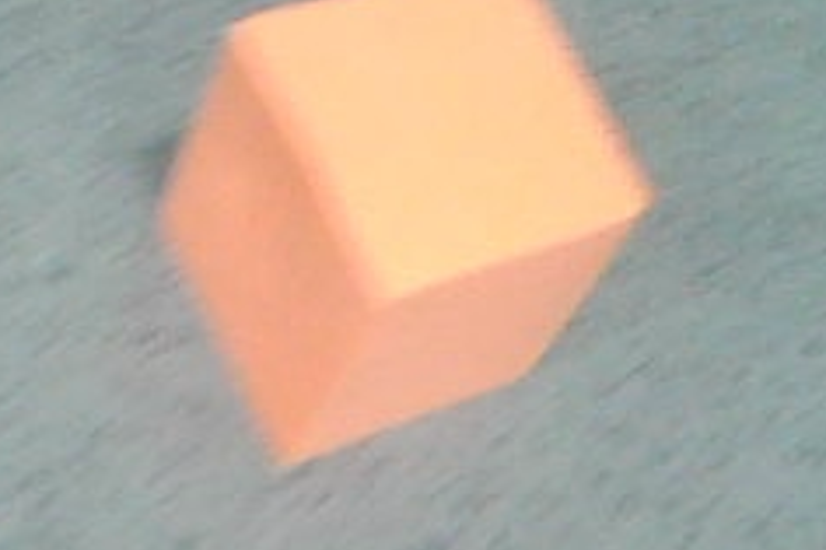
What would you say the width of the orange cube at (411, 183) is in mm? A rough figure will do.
86 mm

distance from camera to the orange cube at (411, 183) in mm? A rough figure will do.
295 mm

